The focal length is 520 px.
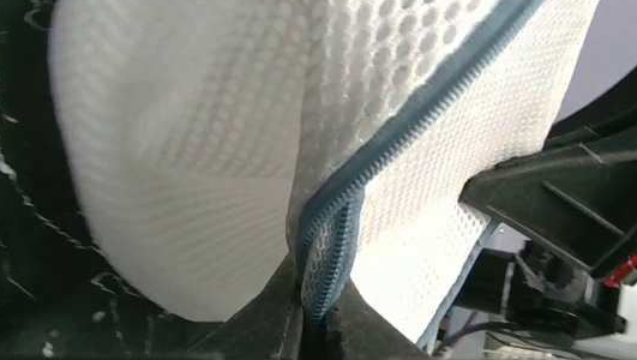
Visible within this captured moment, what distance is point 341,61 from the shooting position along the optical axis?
9.7 cm

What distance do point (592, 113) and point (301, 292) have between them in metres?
0.190

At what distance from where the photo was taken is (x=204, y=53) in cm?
11.6

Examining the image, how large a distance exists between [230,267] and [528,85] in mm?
147

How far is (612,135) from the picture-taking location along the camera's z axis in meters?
0.221

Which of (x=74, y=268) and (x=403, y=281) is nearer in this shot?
(x=74, y=268)

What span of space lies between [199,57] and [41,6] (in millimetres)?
52

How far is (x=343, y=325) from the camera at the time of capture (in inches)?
3.59

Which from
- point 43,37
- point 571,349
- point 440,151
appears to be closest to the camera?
point 43,37

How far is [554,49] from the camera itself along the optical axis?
0.209 metres

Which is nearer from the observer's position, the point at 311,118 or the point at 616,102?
the point at 311,118

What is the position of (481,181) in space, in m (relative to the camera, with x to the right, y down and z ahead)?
(0.071, 0.001, 0.224)

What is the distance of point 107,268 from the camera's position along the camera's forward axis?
0.528 feet

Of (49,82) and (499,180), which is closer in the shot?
(49,82)

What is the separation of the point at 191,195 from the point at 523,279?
40.1 cm

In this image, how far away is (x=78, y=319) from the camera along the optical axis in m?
0.154

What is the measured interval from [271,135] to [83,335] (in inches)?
3.66

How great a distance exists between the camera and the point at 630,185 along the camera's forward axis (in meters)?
0.225

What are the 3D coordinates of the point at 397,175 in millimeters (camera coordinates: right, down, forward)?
(32, -2, 209)

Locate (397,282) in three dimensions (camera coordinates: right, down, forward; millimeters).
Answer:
(33, 42, 211)

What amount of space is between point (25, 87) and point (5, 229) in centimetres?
3.7

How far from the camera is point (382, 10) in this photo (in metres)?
0.096

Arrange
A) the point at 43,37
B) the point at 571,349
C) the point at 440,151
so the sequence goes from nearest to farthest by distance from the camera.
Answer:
the point at 43,37 < the point at 440,151 < the point at 571,349
